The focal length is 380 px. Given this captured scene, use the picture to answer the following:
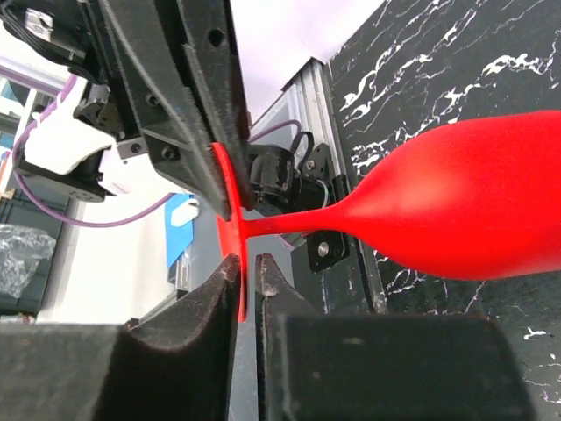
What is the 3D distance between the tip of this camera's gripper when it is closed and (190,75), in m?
0.086

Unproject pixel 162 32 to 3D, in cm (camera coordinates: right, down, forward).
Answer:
(-5.2, -7.8, 16.4)

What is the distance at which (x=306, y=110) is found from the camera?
0.682 meters

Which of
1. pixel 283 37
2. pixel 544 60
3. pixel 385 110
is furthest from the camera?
pixel 283 37

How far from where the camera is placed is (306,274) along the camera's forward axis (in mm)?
556

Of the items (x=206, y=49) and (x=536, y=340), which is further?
(x=536, y=340)

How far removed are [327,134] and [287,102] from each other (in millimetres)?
175

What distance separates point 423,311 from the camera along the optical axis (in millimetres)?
390

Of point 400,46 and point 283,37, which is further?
point 283,37

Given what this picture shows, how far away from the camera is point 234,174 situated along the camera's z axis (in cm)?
15.8

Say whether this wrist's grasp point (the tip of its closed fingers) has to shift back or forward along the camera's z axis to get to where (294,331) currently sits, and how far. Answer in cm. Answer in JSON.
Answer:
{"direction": "back", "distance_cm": 11.6}

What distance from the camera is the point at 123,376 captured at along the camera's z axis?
3.3 centimetres

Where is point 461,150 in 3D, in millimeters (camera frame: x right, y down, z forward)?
(75, -25, 161)

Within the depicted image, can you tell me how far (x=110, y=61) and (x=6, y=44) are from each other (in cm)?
61.2

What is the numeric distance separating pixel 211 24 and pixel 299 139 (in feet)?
1.581

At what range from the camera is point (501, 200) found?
6.00 inches

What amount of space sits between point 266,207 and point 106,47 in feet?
1.050

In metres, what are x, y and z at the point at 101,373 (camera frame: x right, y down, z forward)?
(-0.014, 0.013, 0.030)

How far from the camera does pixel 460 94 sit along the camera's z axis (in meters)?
0.427

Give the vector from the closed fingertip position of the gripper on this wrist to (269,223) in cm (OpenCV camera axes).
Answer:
(0.9, -1.4, 1.2)

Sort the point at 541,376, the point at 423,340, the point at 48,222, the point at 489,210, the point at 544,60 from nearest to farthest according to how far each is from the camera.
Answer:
the point at 423,340
the point at 489,210
the point at 541,376
the point at 544,60
the point at 48,222

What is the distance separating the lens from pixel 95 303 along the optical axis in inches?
82.02

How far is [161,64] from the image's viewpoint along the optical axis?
16.4 centimetres

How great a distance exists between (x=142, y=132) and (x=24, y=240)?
2.237 meters

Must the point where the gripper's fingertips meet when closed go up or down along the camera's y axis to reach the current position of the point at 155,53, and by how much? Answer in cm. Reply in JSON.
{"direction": "up", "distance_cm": 8.8}

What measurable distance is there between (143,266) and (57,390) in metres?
2.475
